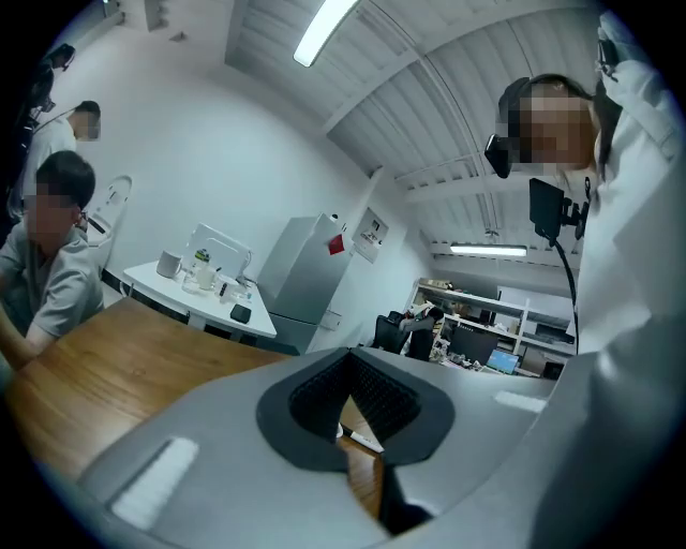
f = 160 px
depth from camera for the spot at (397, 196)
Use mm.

2258 mm

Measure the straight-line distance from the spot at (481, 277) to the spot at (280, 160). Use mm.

3898 mm

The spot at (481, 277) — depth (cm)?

269.1 cm

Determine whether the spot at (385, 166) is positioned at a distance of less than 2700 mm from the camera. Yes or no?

yes

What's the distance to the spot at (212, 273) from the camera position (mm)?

583 mm

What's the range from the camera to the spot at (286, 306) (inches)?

45.1 in

